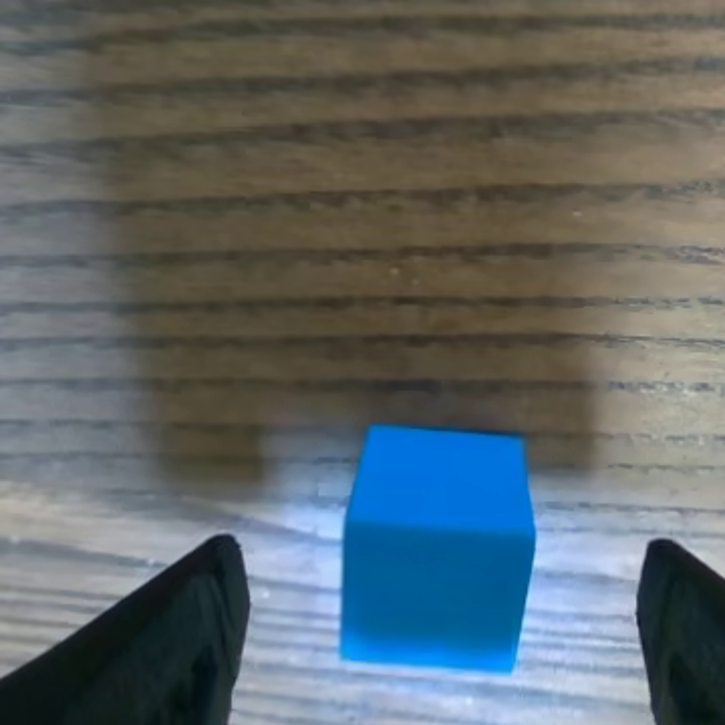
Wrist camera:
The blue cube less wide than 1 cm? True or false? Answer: false
